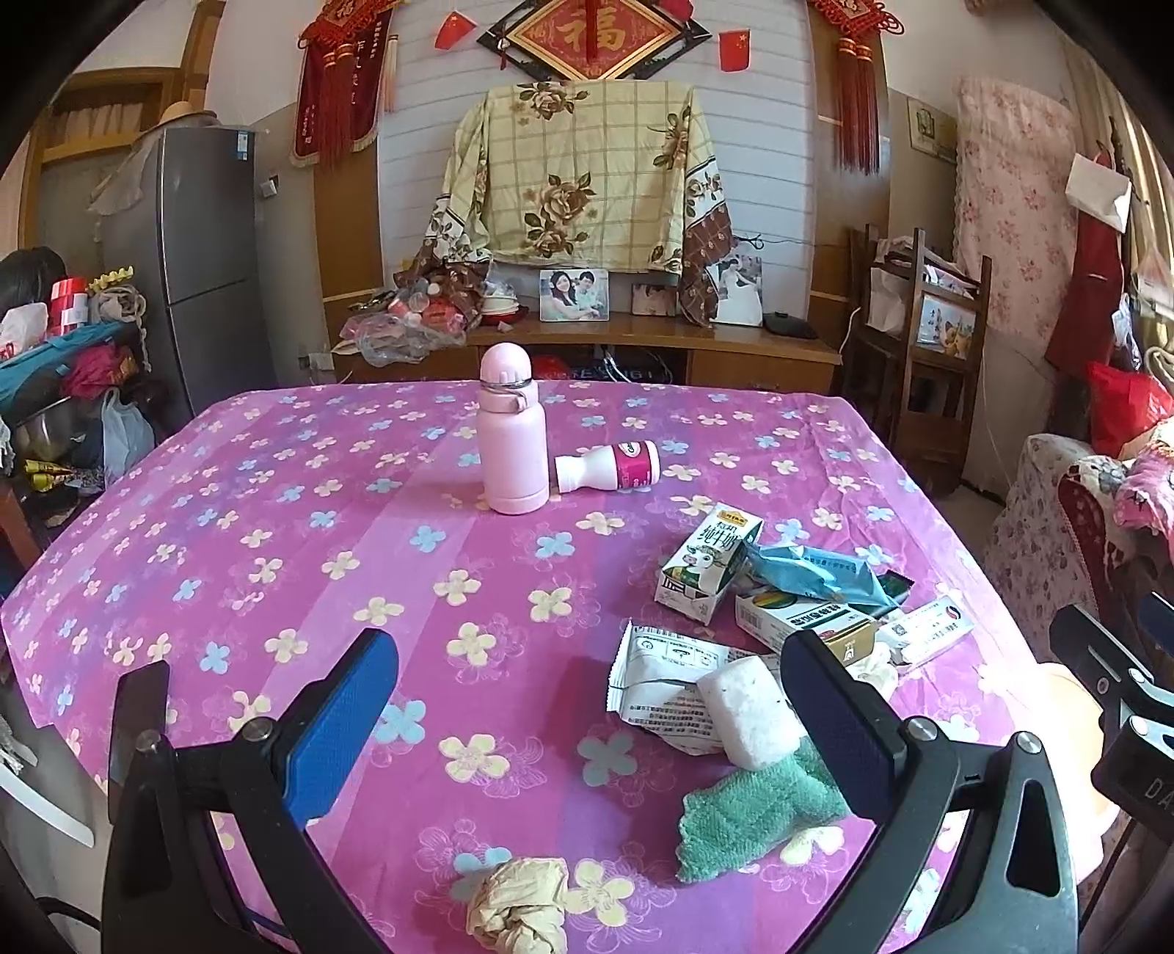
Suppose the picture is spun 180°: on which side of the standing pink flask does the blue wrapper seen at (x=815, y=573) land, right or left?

left

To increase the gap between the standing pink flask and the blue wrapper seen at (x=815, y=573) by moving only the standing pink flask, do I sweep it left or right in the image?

left

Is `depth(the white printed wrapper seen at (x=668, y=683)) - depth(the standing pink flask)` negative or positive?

negative

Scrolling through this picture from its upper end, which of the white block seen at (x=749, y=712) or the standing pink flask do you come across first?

the standing pink flask

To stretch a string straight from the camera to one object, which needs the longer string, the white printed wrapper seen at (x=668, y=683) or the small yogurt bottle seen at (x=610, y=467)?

the small yogurt bottle

